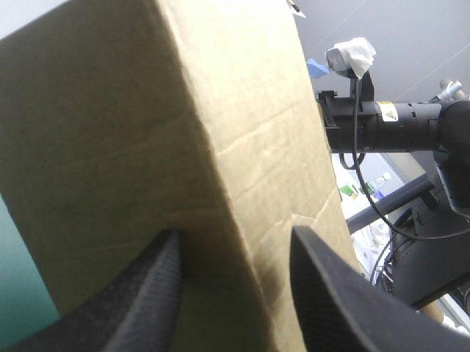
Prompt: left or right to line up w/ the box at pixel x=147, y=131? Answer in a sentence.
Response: The answer is left.

